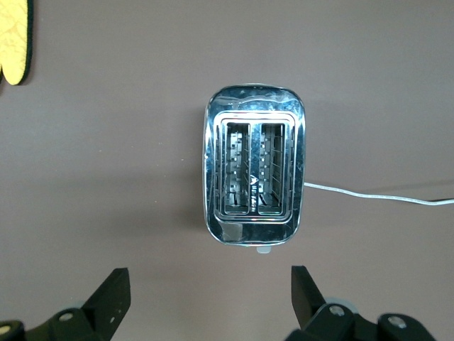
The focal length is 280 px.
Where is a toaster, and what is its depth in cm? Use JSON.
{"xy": [256, 174], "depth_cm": 41.5}
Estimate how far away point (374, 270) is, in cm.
61.9
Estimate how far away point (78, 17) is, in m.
0.56
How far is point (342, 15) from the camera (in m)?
0.55
